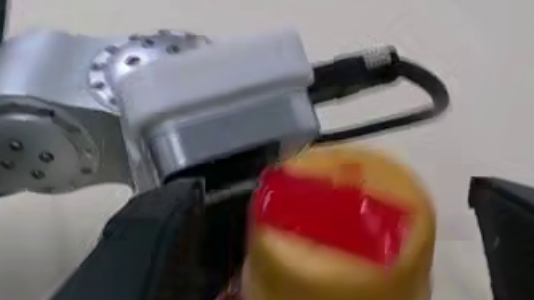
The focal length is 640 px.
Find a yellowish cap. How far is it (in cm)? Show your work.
Pixel: (337, 275)
Opposite edges: (249, 243), (431, 256)
Apparent size = √((431 − 249)² + (256 − 243)²) = 182 px
Real size ≈ 2.7 cm
Distance = focal length × real size / apparent size = 640 × 2.7 / 182 = 9.5 cm
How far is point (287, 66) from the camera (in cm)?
15.3
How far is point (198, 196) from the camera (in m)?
0.088
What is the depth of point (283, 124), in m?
0.150
